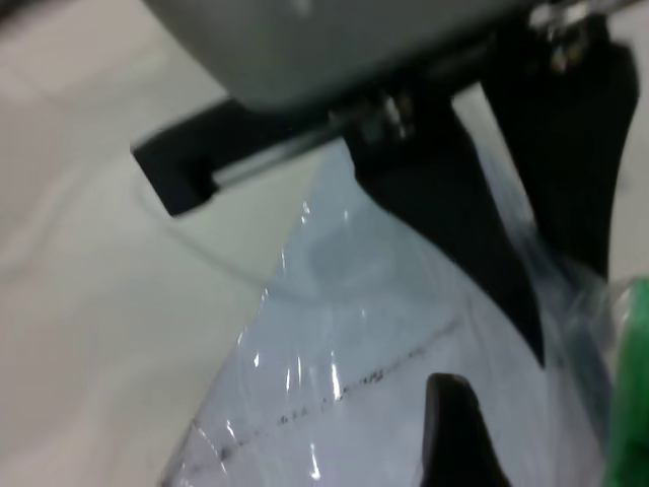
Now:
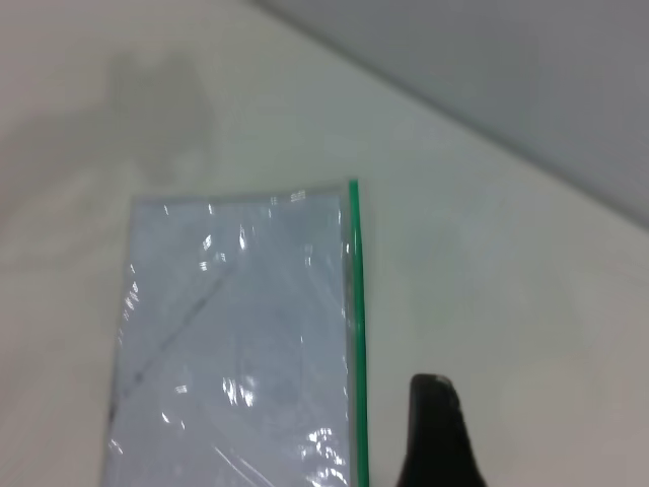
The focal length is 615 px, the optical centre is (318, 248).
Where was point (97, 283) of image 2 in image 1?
[163, 124]
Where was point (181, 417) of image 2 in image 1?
[268, 385]
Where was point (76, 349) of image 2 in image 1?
[117, 232]
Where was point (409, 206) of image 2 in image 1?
out of view
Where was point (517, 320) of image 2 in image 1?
out of view
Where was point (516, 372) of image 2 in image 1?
out of view
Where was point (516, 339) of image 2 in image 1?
out of view
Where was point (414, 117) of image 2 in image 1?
out of view
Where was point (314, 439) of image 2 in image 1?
out of view
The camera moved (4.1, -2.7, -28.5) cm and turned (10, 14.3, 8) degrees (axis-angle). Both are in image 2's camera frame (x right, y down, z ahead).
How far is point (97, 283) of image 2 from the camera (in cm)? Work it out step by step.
Match in image 1: (163, 124)
Lens distortion: small
With the camera's turn undone = (163, 124) rotated by (-10, -14.3, -8) degrees = (-21, 262)
Disparity in x = -21 - 97 = -118 px
Pixels from centre = -21 - 318 = -339 px
Depth = (focal length × move right - pixels from centre × move ahead) / disparity = (615 × 4.1 - (-339) × (-28.5)) / (-118) = (2521.5 - 9661.5) / (-118) = -7140 / (-118) = 60.5 cm
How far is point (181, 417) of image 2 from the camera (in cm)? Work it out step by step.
Match in image 1: (268, 385)
Lens distortion: small
With the camera's turn undone = (268, 385) rotated by (-10, -14.3, -8) degrees = (129, 532)
Disparity in y = 532 - 417 = 115 px
Pixels from centre = 532 - 248 = 284 px
Depth = (focal length × move down - pixels from centre × move ahead) / disparity = (615 × (-2.7) - 284 × (-28.5)) / 115 = (-1660.5 - (-8094)) / 115 = 6433.5 / 115 = 55.9 cm
